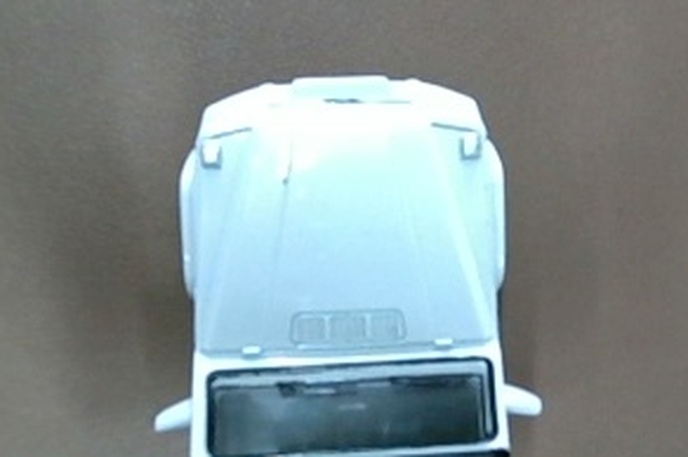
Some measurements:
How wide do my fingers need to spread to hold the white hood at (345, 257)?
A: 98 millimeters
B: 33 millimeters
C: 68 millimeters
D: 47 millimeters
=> D
